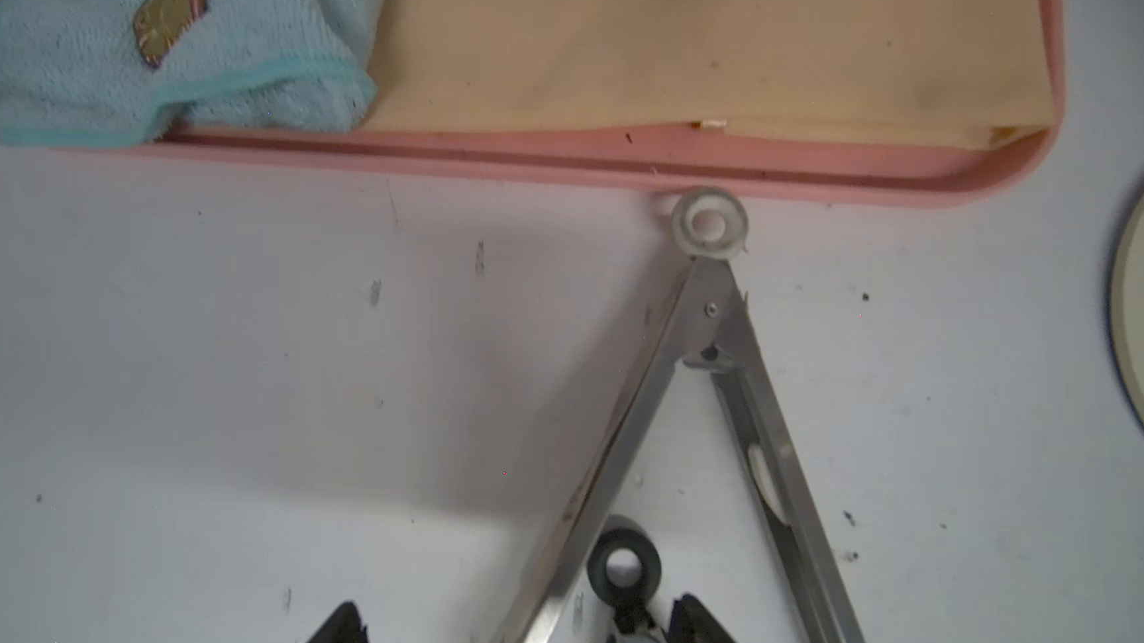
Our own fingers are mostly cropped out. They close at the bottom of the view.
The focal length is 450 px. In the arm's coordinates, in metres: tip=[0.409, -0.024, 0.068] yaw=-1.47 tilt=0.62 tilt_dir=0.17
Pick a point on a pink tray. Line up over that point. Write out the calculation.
Pink tray: pixel (497, 160)
Going straight down, the gripper lands at: (517, 555)
Error right in the image ~ -0.007 m
Error up in the image ~ 0.131 m
Image right, in the arm's axes = (cos(yaw), sin(yaw)) = (cos(-1.47), sin(-1.47)) = (0.101, -0.995)
Image up, in the arm's axes = (-sin(yaw), cos(yaw)) = (0.995, 0.101)
Move = error right * image right + error up * image up = -0.007 * (0.101, -0.995) + 0.131 * (0.995, 0.101) = (0.130, 0.020) m
Goal = tip + move = (0.409, -0.024) + (0.130, 0.020) = (0.539, -0.004) m
Distance to move = sqrt(0.130**2 + 0.020**2) = 0.132 m
Lined up before the move (within 0.02 m)? 0.132 >= 0.02, so no
